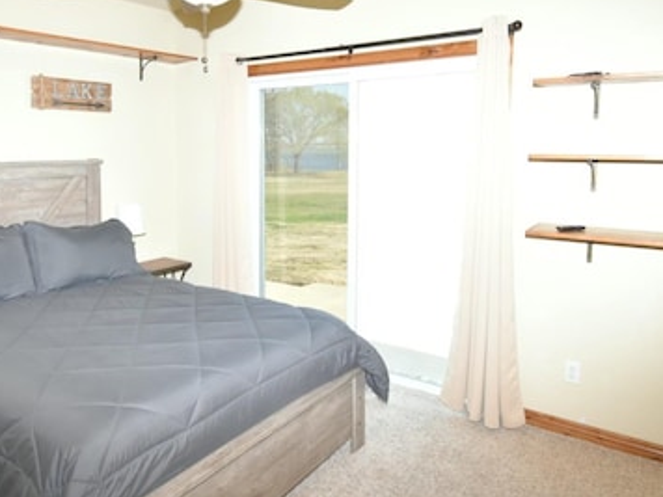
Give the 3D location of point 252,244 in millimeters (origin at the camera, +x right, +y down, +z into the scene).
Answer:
(-602, -34, 4291)

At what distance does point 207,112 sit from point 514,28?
2273 mm

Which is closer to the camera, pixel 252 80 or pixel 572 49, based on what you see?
pixel 572 49

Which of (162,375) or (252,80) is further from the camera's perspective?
(252,80)

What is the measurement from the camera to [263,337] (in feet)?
8.17

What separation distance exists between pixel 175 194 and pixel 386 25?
2.16 m

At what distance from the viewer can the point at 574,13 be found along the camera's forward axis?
2.99 m

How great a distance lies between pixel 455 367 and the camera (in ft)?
11.3

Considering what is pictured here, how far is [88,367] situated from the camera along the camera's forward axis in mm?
2060

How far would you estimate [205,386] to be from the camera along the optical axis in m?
2.04

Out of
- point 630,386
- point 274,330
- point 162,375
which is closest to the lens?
point 162,375

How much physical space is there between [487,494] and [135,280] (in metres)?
2.13

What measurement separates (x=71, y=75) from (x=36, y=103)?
0.34 meters

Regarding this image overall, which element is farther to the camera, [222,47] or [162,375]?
[222,47]

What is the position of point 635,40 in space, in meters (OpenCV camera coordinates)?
(1.42, -0.99, 2.88)

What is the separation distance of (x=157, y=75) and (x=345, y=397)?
9.43 feet

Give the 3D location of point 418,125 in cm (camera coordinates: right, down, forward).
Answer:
(52, -76, 361)

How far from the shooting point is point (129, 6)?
400 cm

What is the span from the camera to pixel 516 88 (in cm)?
318

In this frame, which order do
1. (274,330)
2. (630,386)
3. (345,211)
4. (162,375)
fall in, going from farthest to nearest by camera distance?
(345,211) > (630,386) > (274,330) > (162,375)

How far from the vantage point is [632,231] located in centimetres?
302

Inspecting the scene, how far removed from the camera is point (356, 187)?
388 cm

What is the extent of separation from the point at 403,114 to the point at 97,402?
2.56 meters
